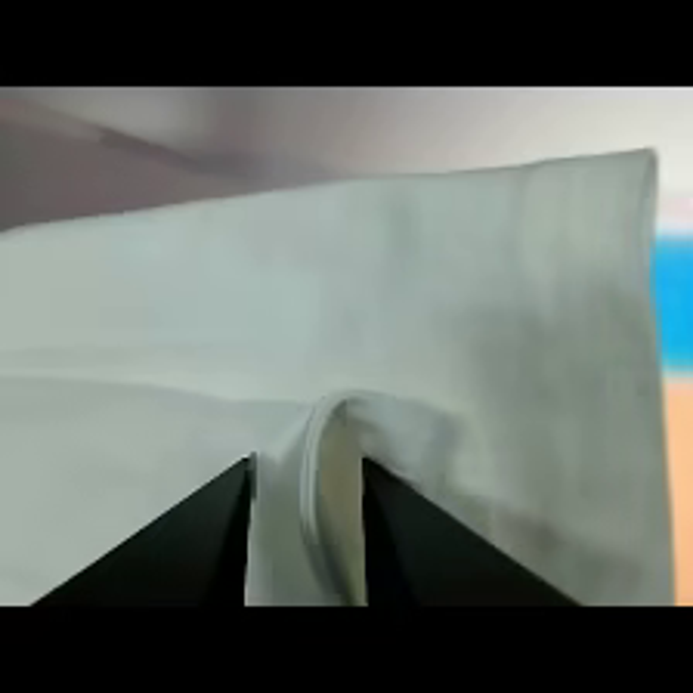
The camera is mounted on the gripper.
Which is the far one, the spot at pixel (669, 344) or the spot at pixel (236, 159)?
the spot at pixel (236, 159)
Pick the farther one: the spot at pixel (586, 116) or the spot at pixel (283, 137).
the spot at pixel (283, 137)
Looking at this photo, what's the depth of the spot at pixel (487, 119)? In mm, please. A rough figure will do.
198 mm
